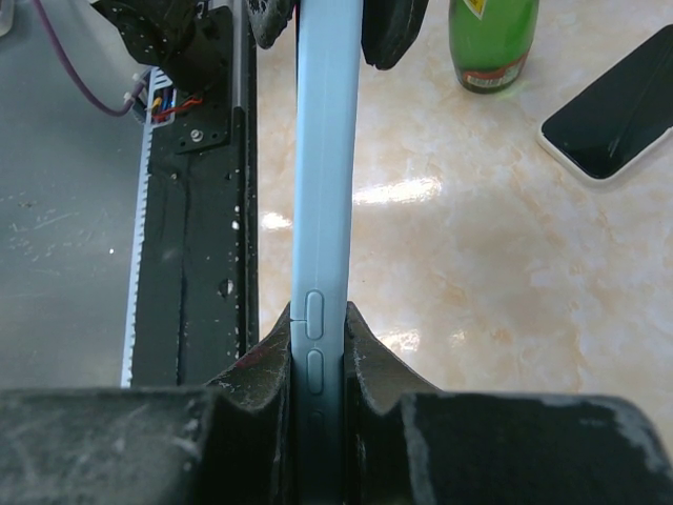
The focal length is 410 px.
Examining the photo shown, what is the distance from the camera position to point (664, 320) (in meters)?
0.293

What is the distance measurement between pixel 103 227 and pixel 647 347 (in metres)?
0.529

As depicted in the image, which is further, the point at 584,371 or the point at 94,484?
the point at 584,371

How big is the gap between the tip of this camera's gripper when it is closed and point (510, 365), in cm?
22.3

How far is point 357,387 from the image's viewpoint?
0.077 metres

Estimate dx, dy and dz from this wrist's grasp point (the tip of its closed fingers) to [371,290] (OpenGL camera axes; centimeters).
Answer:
(3.5, -1.0, -21.3)

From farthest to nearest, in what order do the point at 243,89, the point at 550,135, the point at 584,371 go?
the point at 243,89
the point at 550,135
the point at 584,371

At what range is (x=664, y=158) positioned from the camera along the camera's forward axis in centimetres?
32.4

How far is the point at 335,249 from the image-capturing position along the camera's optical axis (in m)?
0.087

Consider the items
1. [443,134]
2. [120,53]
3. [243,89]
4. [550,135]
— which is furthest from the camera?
[120,53]

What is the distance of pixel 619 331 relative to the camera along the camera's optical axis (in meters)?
0.299

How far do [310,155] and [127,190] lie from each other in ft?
1.508

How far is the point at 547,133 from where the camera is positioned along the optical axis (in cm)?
34.4

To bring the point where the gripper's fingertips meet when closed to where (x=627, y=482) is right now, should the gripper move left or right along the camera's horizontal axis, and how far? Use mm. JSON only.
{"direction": "right", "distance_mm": 25}

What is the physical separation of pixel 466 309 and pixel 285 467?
0.281 metres

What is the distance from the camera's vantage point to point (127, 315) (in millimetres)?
424

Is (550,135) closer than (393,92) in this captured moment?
Yes

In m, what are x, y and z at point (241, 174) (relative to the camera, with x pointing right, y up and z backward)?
(-0.101, 0.087, -0.440)

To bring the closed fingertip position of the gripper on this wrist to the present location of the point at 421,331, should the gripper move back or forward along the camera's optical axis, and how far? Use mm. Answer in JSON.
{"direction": "forward", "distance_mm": 191}

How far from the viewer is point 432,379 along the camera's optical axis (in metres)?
0.327

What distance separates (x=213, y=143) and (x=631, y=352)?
42.7 centimetres

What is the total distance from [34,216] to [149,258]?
7.75 inches

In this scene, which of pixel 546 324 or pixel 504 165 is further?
pixel 504 165

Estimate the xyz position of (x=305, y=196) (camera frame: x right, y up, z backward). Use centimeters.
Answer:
(-0.6, 1.2, -8.5)

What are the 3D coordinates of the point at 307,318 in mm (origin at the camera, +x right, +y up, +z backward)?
(-6, -14, -90)

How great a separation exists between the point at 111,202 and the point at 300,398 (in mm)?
467

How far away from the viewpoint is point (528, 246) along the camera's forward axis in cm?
33.5
